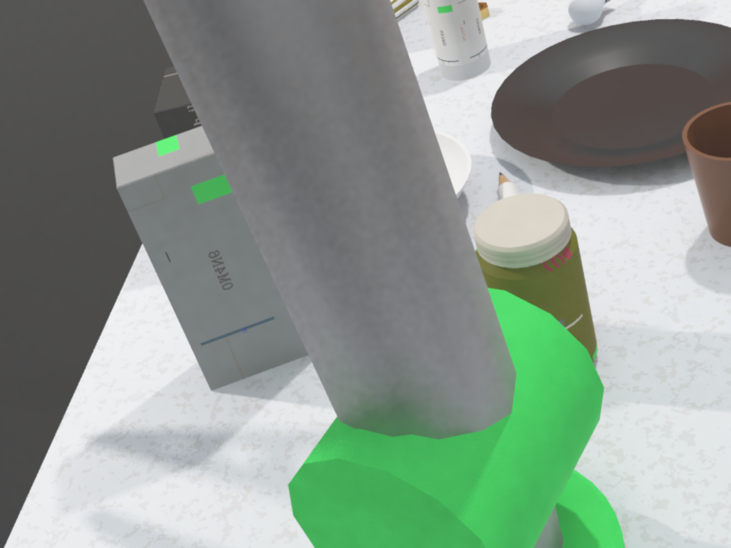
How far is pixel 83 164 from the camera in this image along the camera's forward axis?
2.931m

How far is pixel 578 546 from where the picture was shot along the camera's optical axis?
1.869ft

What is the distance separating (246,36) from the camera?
381 millimetres

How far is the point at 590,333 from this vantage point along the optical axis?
700 mm

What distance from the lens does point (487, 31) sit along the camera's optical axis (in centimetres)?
110.6

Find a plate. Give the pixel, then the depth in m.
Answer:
[615, 93], 0.951 m

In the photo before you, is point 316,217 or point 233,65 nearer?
point 233,65

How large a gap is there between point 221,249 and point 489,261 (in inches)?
6.92

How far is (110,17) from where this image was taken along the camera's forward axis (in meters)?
3.686

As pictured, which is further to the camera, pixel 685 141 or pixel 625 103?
pixel 625 103

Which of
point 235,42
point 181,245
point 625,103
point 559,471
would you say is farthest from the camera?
point 625,103

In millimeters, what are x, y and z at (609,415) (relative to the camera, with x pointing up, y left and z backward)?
(-83, -143, -680)

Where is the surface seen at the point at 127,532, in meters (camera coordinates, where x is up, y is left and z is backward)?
(-0.157, 0.145, -0.707)

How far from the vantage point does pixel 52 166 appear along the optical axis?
2970 mm

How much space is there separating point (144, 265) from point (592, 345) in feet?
1.300

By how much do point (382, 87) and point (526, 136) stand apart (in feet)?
1.719

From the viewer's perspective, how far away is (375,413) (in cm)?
47.8

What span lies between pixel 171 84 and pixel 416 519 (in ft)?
1.677
